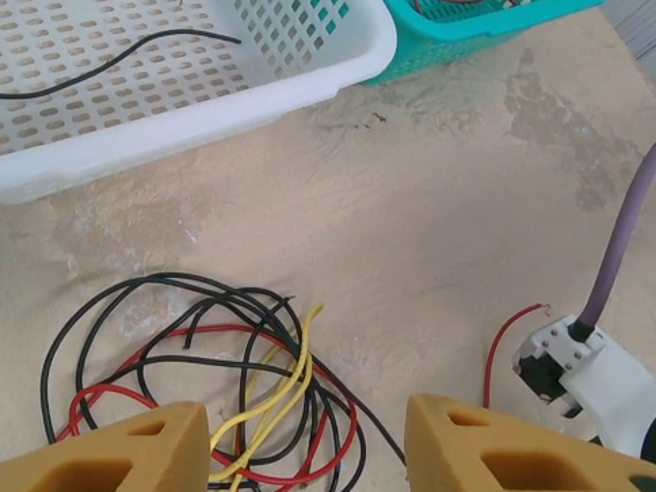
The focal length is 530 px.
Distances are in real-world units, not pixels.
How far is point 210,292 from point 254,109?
11.5 centimetres

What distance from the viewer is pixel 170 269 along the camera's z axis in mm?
309

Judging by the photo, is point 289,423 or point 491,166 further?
point 491,166

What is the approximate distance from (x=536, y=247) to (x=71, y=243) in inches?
13.42

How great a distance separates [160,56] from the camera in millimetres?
350

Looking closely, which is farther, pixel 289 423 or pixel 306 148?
pixel 306 148

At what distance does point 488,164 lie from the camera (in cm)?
44.3

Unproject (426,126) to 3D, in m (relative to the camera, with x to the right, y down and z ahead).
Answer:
(0.079, -0.097, 0.431)

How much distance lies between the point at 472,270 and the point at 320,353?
139 mm

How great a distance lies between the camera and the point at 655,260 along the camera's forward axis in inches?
18.88

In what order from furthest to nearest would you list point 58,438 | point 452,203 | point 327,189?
point 452,203, point 327,189, point 58,438

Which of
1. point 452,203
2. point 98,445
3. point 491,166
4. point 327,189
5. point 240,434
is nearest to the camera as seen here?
point 98,445

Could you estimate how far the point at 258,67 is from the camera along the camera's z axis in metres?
0.376

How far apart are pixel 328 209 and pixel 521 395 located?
0.606 feet

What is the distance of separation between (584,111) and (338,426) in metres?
0.397

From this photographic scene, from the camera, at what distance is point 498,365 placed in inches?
14.80

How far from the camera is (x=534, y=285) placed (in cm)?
41.5

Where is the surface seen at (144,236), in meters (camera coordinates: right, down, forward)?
(-0.110, -0.006, 0.310)

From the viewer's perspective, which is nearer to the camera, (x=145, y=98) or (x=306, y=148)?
(x=145, y=98)

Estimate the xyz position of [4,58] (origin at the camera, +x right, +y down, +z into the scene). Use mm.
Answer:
(-198, -115, 307)

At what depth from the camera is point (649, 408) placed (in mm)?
258

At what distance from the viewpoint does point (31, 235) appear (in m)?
0.285

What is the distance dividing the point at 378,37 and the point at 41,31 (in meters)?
0.215
